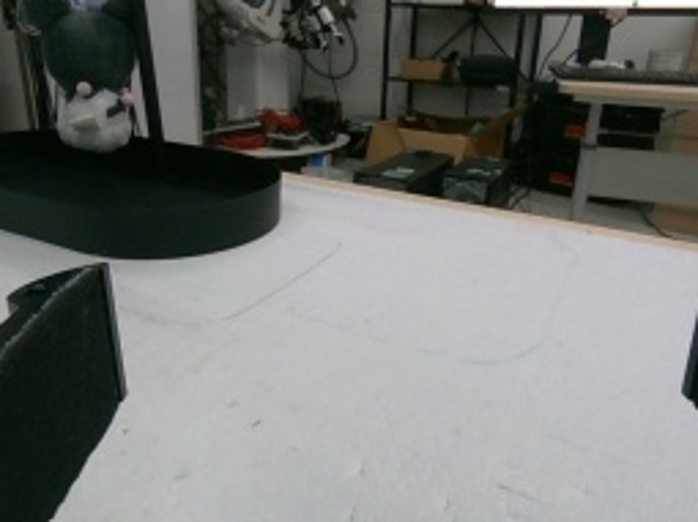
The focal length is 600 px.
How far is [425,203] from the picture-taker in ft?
1.490

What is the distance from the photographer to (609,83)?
4.438ft

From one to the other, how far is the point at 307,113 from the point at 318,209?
10.047ft

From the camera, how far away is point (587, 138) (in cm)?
167.0

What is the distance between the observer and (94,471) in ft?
0.601

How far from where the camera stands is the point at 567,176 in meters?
2.736

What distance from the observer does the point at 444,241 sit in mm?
379

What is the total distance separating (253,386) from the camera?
22.8 centimetres

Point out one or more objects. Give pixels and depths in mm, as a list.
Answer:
- toy (88, 75): 428 mm

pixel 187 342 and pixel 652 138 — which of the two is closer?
pixel 187 342

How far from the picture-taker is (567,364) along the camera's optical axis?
0.818 ft

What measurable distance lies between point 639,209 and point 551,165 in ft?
1.520

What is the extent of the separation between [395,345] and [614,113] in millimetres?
2464

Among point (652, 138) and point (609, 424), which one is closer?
point (609, 424)

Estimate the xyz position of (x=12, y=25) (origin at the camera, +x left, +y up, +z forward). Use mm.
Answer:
(1141, 799, 1987)

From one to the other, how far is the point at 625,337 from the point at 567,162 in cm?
264.2

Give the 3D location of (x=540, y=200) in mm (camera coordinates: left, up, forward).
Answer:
(-860, 270, 2683)

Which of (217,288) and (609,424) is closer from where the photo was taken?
(609,424)
